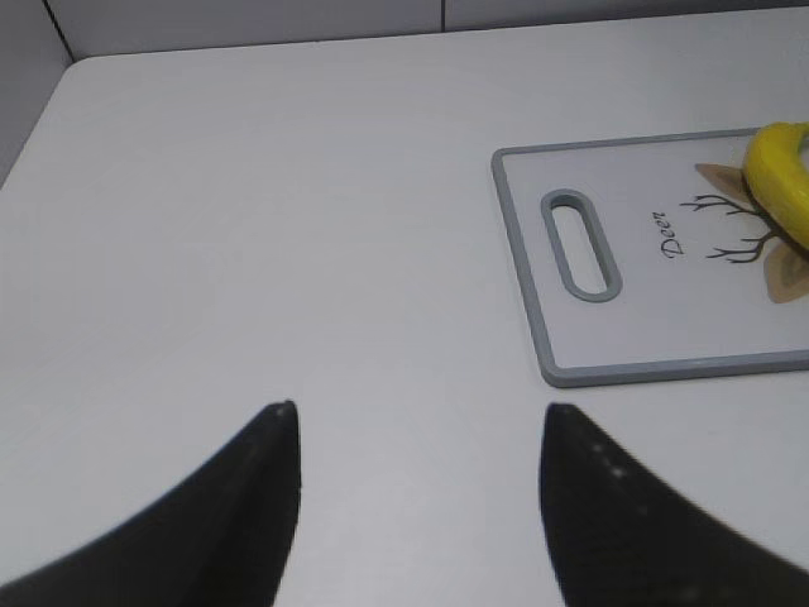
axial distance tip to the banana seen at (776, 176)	13.4 in
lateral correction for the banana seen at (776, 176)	right by 10.1 in
